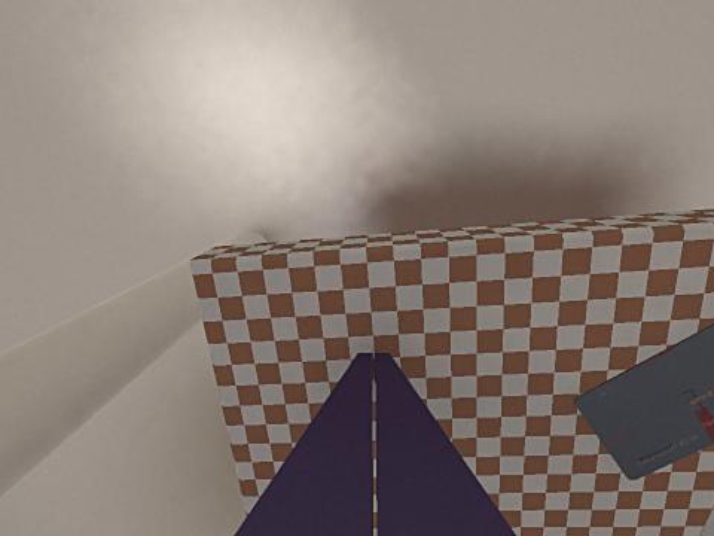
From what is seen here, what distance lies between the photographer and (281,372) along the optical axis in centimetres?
16.5

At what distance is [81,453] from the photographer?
1009mm

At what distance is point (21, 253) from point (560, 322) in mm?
1120

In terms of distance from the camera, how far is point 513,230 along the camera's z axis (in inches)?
6.07

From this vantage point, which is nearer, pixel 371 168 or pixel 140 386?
pixel 371 168

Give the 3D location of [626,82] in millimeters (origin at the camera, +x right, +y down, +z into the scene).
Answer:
(501, -345, 674)

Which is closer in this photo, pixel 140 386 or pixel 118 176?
pixel 118 176

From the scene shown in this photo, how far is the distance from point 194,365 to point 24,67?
0.723 m

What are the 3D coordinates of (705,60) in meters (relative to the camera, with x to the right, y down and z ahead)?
(0.631, -0.376, 0.657)

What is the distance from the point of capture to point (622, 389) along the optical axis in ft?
0.509

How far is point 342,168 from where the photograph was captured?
2.460 ft

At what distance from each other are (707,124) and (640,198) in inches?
6.57

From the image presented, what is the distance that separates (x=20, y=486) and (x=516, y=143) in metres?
1.612

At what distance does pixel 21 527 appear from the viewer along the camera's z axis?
1.107 m

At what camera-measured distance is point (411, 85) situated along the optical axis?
698 mm

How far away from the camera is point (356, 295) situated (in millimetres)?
152

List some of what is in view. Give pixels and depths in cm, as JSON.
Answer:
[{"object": "card", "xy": [704, 389], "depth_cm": 15.3}]

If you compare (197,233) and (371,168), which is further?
(197,233)
